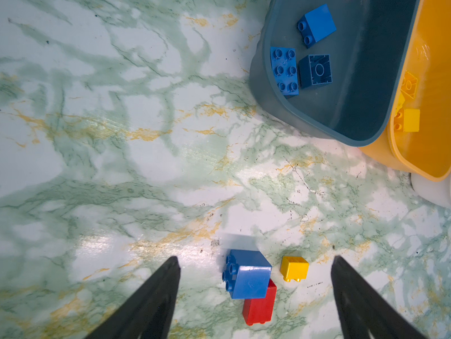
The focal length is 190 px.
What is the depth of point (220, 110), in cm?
20.5
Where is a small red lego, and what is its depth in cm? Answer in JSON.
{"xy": [258, 307], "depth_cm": 21.8}
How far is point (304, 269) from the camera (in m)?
0.24
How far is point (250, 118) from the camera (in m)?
0.22
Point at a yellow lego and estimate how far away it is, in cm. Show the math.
Location: (294, 266)
Opposite edges: (280, 268), (307, 269)
Size in the image = sqrt((307 - 280)**2 + (269 - 268)**2) = 27 px
Physical size ~ 3.6 cm
Depth = focal length * physical size / size in the image = 190 * 3.6 / 27 = 25.3 cm
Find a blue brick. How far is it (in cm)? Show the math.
Location: (247, 273)
Opposite edges: (222, 273), (270, 276)
Size in the image = sqrt((270 - 222)**2 + (276 - 273)**2) = 48 px
Physical size ~ 5.2 cm
Depth = focal length * physical size / size in the image = 190 * 5.2 / 48 = 20.6 cm
